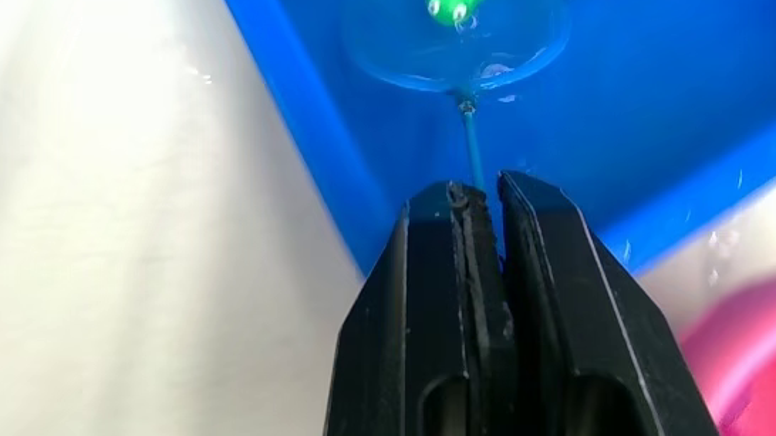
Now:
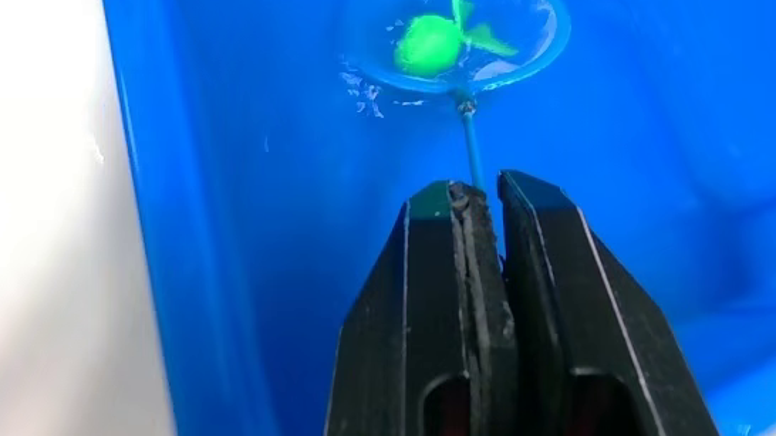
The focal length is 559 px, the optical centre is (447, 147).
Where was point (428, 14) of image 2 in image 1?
moved
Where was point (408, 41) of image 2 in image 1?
moved
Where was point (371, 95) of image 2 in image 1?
moved
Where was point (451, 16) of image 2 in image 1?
moved
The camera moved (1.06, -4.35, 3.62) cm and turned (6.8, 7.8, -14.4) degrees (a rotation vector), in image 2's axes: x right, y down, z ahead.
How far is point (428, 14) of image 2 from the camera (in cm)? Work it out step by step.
Same point in image 1: it moved, so can't triangulate
Estimated depth ≈ 17.1 cm
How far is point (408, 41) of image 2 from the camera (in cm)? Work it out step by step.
Same point in image 1: it moved, so can't triangulate
Estimated depth ≈ 16.4 cm
